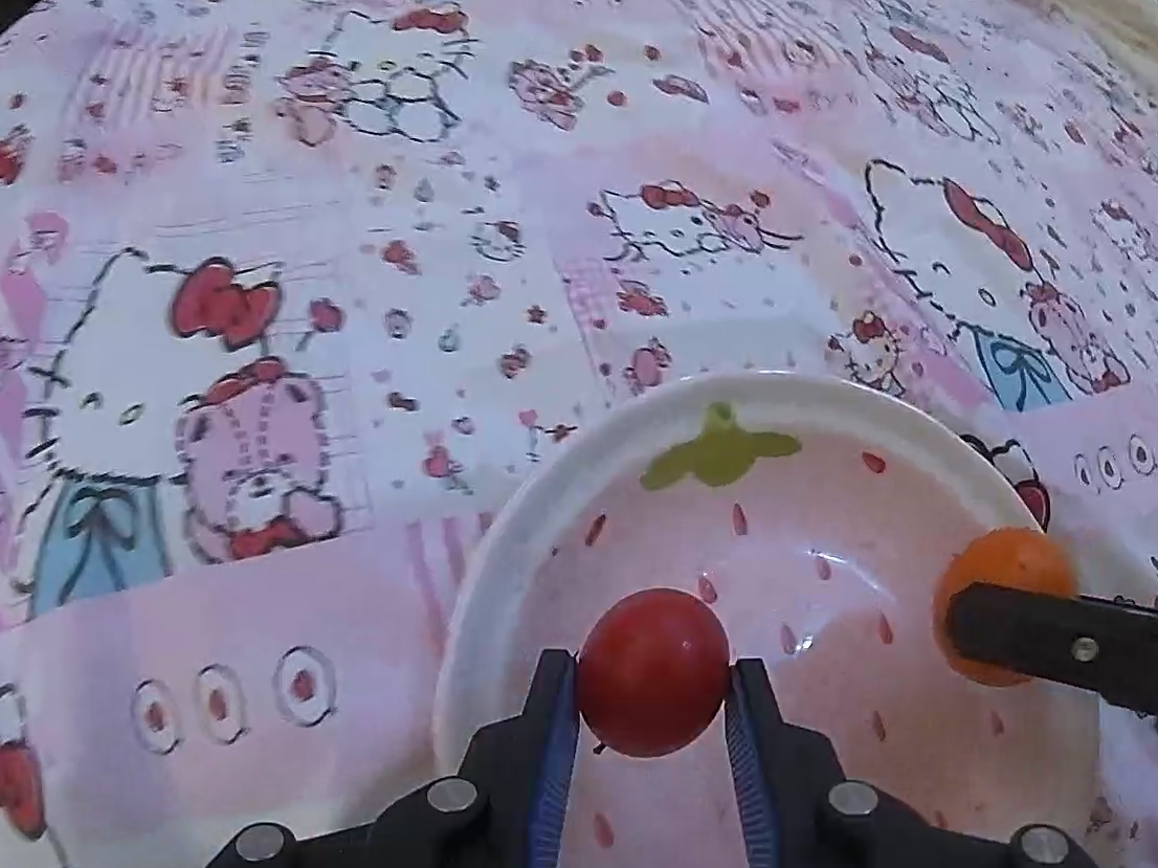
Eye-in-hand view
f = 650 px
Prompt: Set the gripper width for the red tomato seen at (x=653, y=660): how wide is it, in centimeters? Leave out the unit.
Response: 2.7

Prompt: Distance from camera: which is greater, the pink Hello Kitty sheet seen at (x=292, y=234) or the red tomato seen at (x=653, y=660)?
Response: pink Hello Kitty sheet

